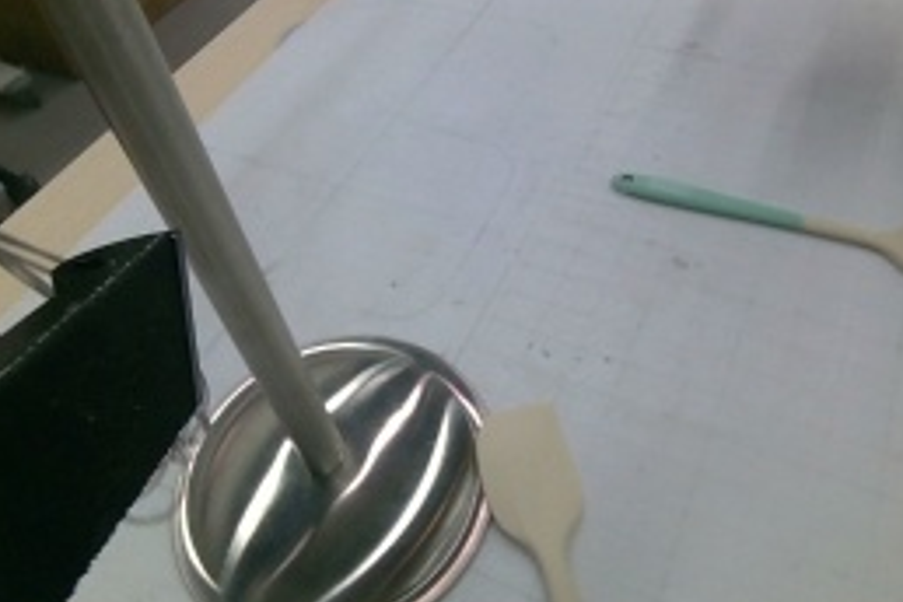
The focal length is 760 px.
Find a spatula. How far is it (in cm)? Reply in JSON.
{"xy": [530, 481], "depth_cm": 33.6}
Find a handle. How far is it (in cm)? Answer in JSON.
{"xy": [656, 190], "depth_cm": 44.1}
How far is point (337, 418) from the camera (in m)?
0.357
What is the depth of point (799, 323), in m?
0.378
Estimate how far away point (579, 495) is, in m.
0.331
